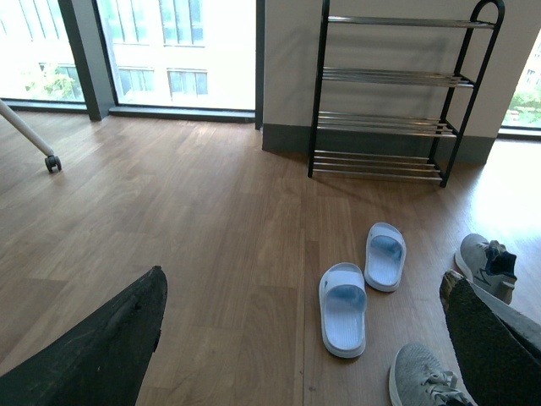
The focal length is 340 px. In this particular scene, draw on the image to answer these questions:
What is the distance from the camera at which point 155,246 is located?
0.892m

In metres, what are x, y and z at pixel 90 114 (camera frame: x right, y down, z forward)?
(-0.941, -0.487, 1.749)

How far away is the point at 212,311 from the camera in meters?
0.713

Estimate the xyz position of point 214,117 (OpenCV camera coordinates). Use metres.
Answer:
(-0.294, -0.476, 1.767)

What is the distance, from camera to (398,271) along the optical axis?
2.587 ft

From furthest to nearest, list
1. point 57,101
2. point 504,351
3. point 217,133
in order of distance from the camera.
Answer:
point 57,101 > point 217,133 > point 504,351

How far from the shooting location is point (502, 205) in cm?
106.9

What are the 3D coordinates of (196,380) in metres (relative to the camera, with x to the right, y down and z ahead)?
(-0.130, 0.303, 0.592)

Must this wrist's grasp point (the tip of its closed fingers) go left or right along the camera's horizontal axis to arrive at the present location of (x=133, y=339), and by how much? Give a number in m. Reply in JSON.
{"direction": "left", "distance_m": 0.042}

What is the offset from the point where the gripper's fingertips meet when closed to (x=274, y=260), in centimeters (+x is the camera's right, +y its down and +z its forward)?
(0.1, 10.8, 74.2)

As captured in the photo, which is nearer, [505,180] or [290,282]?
[290,282]

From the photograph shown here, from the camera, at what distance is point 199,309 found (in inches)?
28.32

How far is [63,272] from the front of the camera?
81.1cm

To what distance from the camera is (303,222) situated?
0.975 m

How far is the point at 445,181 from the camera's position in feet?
3.834

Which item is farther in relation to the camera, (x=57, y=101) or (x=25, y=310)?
(x=57, y=101)

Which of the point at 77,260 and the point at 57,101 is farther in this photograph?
the point at 57,101

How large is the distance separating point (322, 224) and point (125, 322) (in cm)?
91.3

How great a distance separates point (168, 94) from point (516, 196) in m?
1.755

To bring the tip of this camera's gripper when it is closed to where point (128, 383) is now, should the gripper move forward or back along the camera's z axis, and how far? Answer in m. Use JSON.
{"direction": "back", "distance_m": 0.021}

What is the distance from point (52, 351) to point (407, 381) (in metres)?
0.608

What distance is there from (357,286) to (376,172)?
0.663 m

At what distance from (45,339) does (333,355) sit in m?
0.560

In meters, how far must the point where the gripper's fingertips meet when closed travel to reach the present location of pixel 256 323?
0.628

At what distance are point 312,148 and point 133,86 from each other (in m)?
1.282

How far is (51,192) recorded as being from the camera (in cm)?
113.4

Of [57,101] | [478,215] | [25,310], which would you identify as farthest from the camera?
[57,101]
